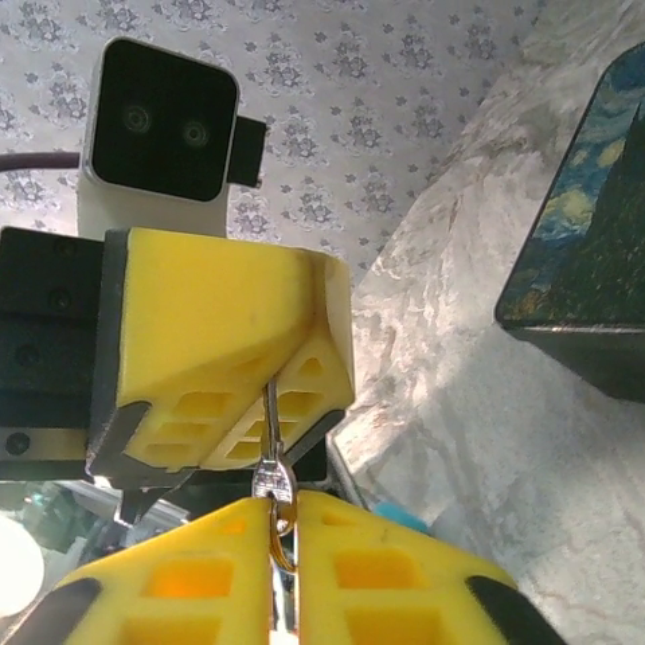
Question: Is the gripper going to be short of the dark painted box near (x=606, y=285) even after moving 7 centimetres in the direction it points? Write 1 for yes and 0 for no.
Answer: 1

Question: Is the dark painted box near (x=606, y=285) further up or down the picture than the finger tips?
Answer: up

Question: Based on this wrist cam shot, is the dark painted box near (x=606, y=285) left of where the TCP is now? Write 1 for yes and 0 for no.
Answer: 0

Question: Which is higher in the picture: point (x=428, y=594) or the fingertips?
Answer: the fingertips

